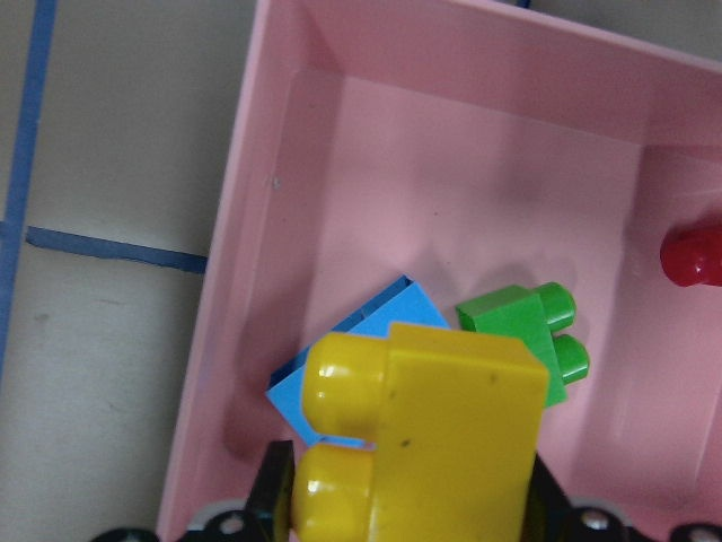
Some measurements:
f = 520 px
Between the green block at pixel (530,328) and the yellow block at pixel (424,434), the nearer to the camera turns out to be the yellow block.
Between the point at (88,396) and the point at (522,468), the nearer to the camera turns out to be the point at (522,468).
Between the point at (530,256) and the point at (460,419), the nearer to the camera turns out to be the point at (460,419).
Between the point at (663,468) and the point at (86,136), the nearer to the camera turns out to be the point at (86,136).
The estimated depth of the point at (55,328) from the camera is 11.1 inches.
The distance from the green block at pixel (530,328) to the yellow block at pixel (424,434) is 6.6 inches.
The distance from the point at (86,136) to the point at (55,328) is 4.1 inches.
